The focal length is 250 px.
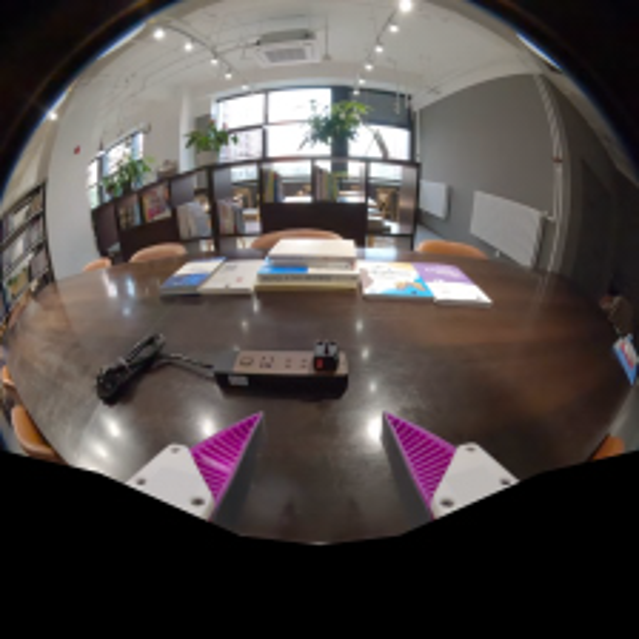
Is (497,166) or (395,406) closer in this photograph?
(395,406)

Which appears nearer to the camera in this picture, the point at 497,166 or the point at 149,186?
the point at 149,186

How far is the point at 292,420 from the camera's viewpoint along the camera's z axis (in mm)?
333

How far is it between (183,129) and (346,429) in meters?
7.223

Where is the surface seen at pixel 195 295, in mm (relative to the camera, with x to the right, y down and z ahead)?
(-364, -69, 664)

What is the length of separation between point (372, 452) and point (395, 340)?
25.0cm

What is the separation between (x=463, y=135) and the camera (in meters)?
2.843

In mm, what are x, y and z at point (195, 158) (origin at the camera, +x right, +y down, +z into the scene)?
(-3344, -4306, 5012)

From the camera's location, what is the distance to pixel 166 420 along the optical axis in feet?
1.027

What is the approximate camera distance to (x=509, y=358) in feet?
1.382

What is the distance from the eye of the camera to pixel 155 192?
1696 millimetres

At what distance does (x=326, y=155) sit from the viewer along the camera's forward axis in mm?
1588

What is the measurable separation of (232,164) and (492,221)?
10.693ft

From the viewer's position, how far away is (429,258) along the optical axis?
0.934 m

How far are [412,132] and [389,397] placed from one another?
270.03 inches

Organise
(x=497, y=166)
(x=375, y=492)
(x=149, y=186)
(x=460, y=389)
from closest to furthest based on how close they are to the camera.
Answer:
(x=375, y=492) < (x=460, y=389) < (x=149, y=186) < (x=497, y=166)

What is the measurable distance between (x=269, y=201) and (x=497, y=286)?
63.42 inches

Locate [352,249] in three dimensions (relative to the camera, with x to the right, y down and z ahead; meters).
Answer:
(0.093, -0.198, 0.694)

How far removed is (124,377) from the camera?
362mm

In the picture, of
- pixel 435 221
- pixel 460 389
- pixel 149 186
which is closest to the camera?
pixel 460 389

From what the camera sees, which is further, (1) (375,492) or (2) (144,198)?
(2) (144,198)

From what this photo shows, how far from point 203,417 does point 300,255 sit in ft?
1.569

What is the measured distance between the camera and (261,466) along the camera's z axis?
270 millimetres
